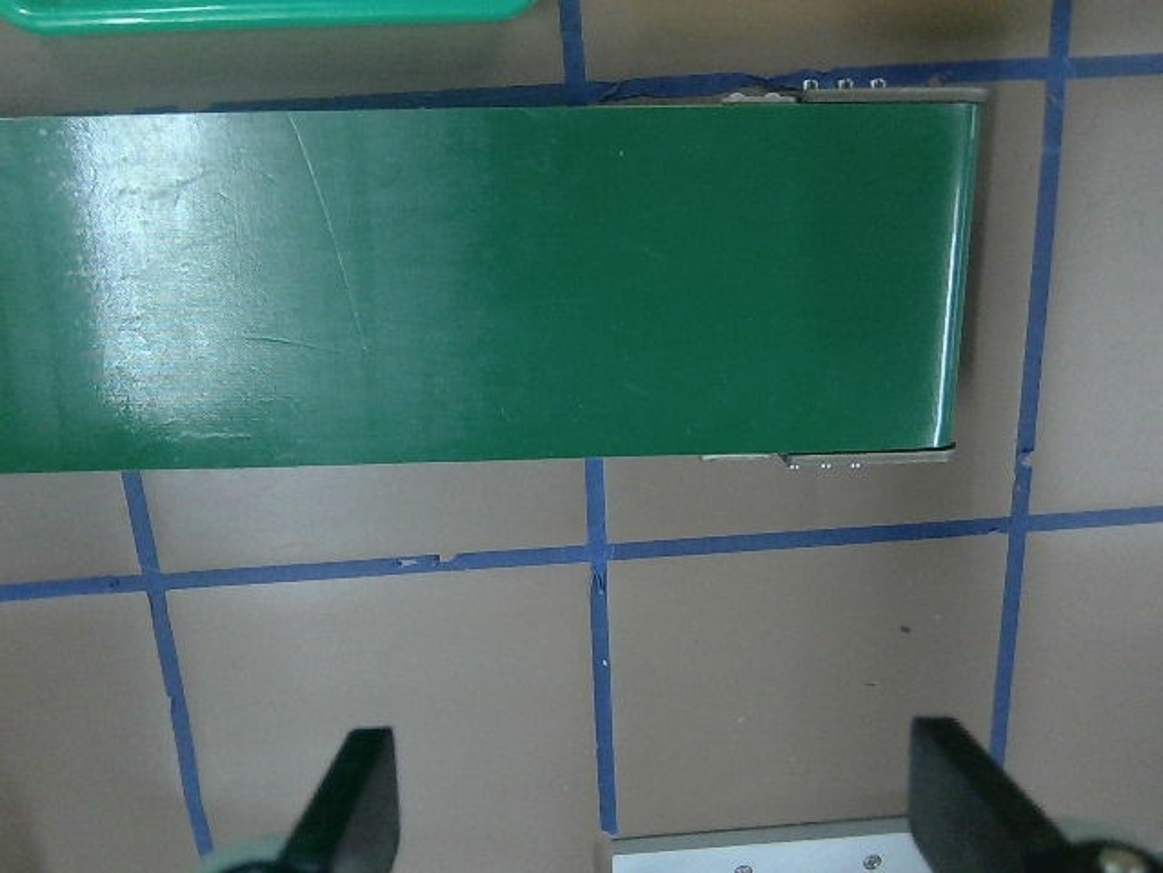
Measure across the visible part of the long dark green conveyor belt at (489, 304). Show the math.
Real size ~ 14.6 cm
Edges: (486, 110), (492, 458)
Size in the image = sqrt((492 - 486)**2 + (458 - 110)**2) = 348 px
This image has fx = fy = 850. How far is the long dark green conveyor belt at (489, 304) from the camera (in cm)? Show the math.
Depth = focal length * real size / size in the image = 850 * 14.6 / 348 = 35.7 cm
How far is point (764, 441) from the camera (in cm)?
38.1
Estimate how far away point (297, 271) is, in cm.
35.8
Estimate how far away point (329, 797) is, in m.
0.12
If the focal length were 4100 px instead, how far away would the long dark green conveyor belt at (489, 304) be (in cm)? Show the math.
Depth = focal length * real size / size in the image = 4100 * 14.6 / 348 = 172.0 cm
